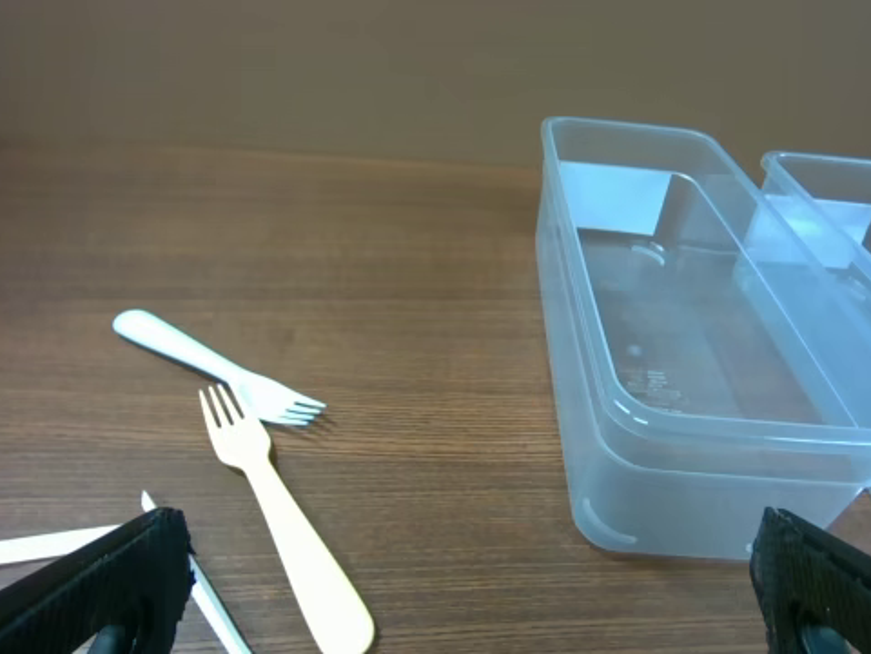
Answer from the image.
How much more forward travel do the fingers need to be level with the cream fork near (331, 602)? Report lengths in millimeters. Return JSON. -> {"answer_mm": 95}
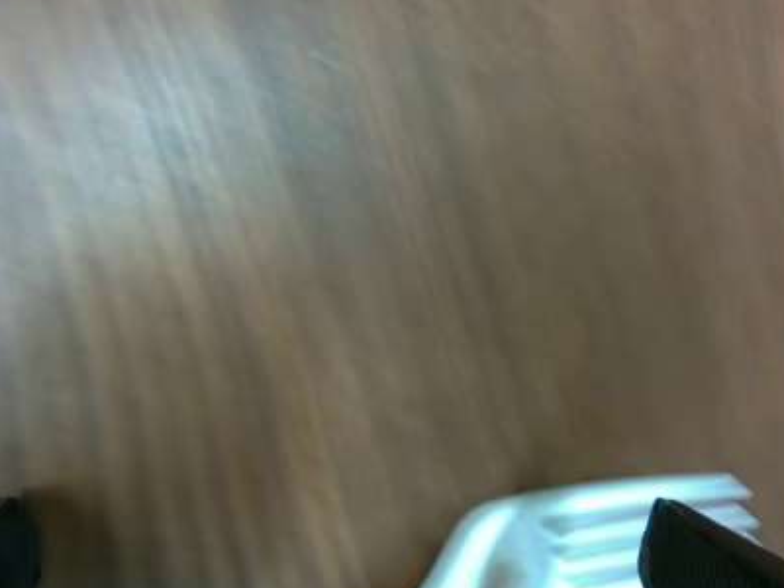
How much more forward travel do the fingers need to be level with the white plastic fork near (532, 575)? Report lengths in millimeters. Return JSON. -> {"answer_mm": 13}
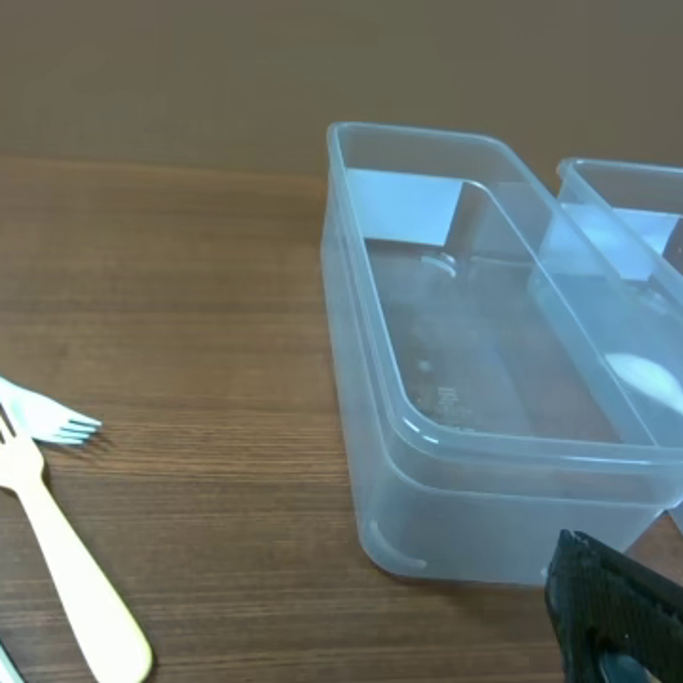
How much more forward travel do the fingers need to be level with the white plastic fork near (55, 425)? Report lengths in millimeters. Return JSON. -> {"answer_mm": 196}
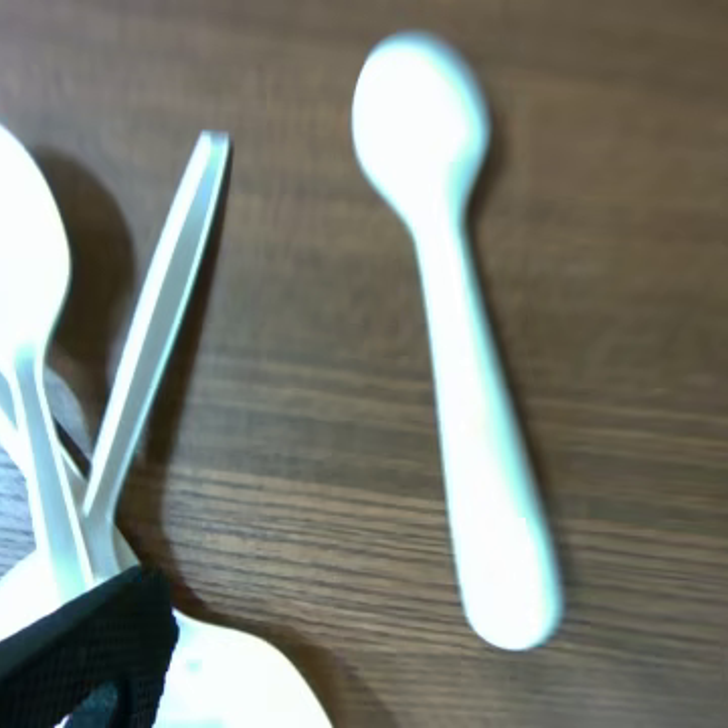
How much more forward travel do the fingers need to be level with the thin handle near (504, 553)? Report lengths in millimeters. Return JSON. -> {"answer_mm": 54}
